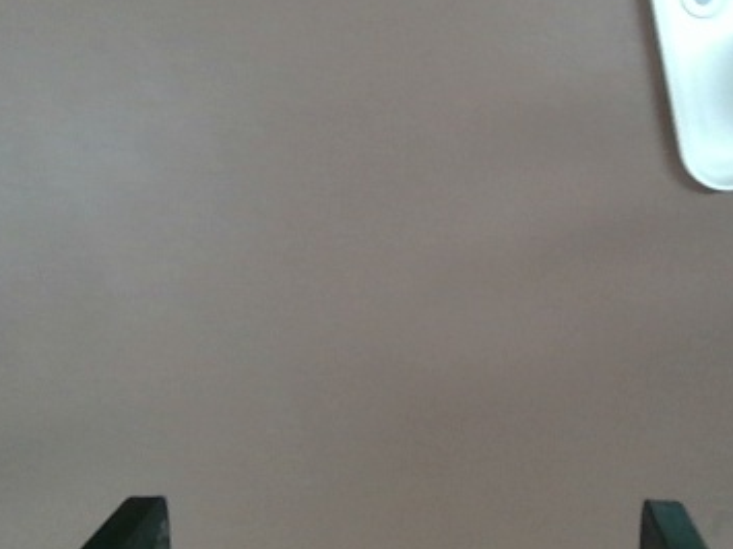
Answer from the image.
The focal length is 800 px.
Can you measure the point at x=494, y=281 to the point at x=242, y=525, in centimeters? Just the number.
24.3
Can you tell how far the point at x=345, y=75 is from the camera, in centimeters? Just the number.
51.9
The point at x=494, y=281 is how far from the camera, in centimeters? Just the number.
54.3
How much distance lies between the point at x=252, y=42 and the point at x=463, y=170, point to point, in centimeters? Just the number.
15.9
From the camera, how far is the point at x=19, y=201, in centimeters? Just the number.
53.4
